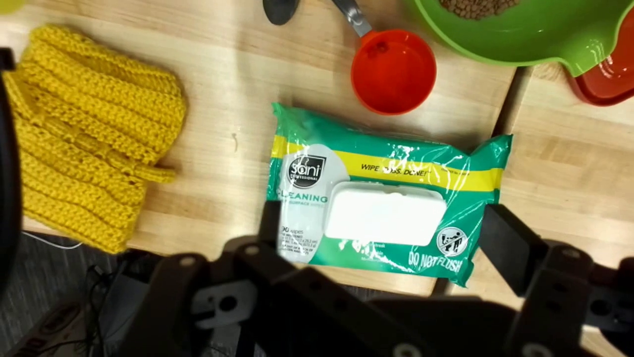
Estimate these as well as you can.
How far is the green bowl at (535, 39) from where the picture was taken?
30.8 centimetres.
Now find how far the red measuring cup at (393, 71) is from the wooden tabletops at (223, 80).
16.5 centimetres.
how far is it the metal handle at (354, 18) to point (404, 19)
5.7 centimetres.
Tell me how far into the scene the red measuring cup at (393, 71) sits, measured from the camera.
34.6 centimetres.
20 centimetres — is the wooden tabletops at (223, 80) closer than that to the camera? Return a boolean.
False
I need to know which is nearer the camera, point (181, 243) or point (239, 72).
Point (239, 72).
Is the separation between the metal handle at (354, 18) and the camera under 13 centimetres? Return a boolean.
False
Tell me the distance between the camera and the yellow knitted cloth at (99, 139).
35.2 centimetres.
